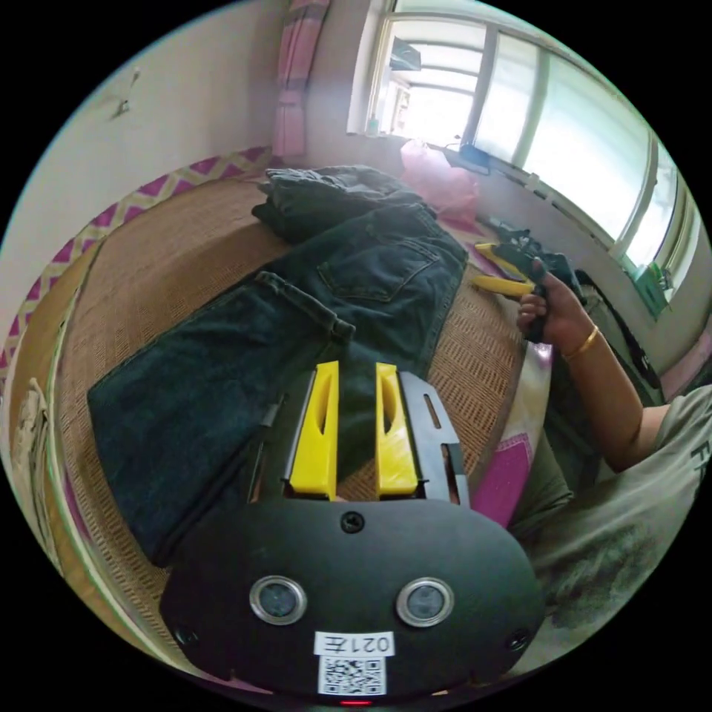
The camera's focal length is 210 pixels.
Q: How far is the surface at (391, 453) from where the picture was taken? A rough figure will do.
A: 3 inches
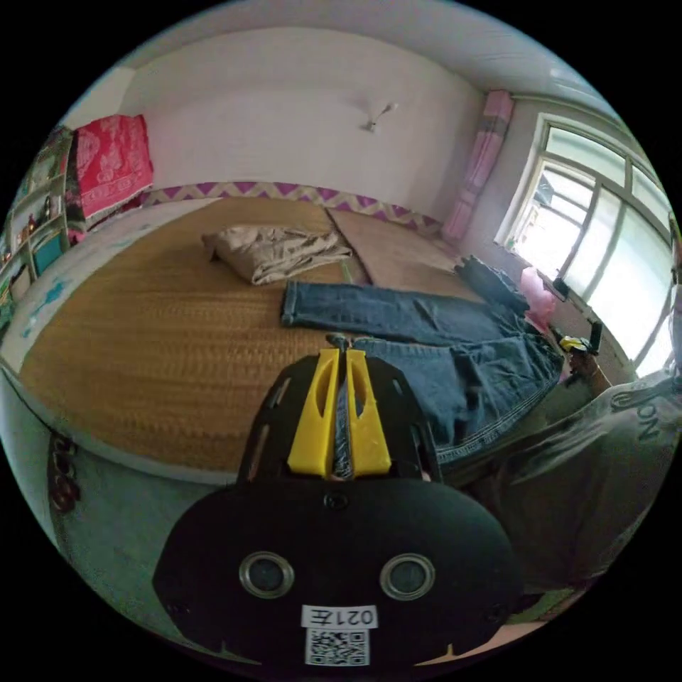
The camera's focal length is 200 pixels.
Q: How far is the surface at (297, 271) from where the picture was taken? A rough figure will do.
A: 21 inches
